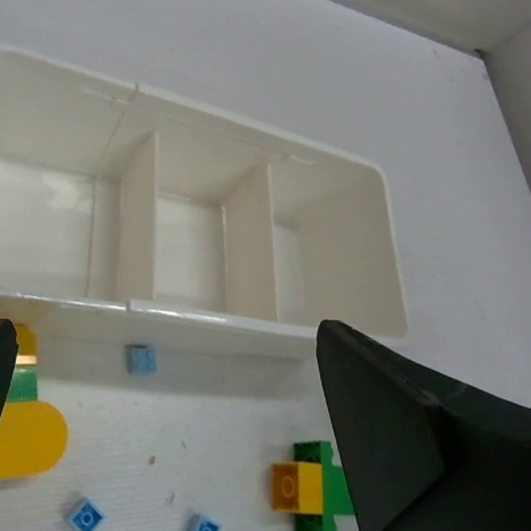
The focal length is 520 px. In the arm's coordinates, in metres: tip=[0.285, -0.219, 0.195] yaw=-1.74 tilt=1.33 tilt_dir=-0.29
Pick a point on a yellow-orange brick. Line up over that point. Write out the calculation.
Yellow-orange brick: pixel (25, 440)
Spot straight below the gripper: (53, 413)
Gap right in the picture ≈ -0.014 m
Gap up in the picture ≈ -0.016 m
Picture right, in the arm's axes = (cos(yaw), sin(yaw)) = (cos(-1.74), sin(-1.74)) = (-0.168, -0.986)
Picture up, in the arm's axes = (-sin(yaw), cos(yaw)) = (0.986, -0.168)
Move = gap right × picture right + gap up × picture up = -0.014 × (-0.168, -0.986) + (-0.016) × (0.986, -0.168) = (-0.013, 0.016) m
New position = tip + move = (0.285, -0.219) + (-0.013, 0.016) = (0.272, -0.203) m
Distance to move = √((-0.013)² + 0.016²) = 0.021 m
Lined up before the move (within 0.02 m)? 0.021 ≥ 0.02, so no
